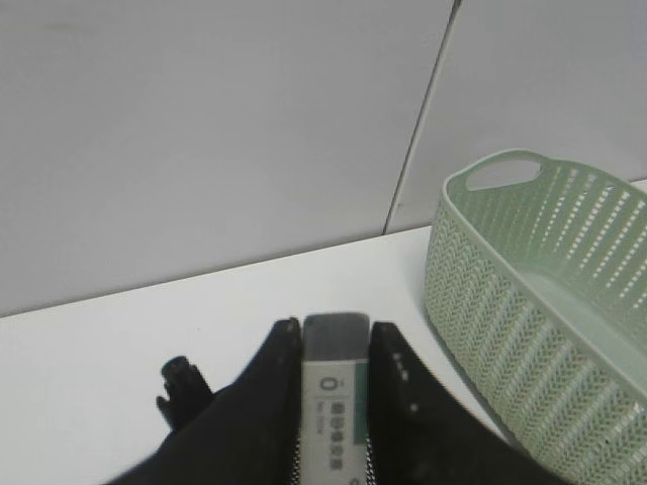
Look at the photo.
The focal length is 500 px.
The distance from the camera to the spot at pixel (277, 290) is 0.319 meters.
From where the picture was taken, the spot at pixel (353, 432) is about 0.112 meters away.
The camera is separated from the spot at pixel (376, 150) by 0.348 meters.
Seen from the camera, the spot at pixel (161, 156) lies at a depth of 0.268 meters.
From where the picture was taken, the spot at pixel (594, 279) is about 0.368 meters away.
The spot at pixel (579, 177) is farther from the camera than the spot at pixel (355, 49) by 0.070 meters.
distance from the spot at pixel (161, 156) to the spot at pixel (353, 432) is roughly 0.201 meters
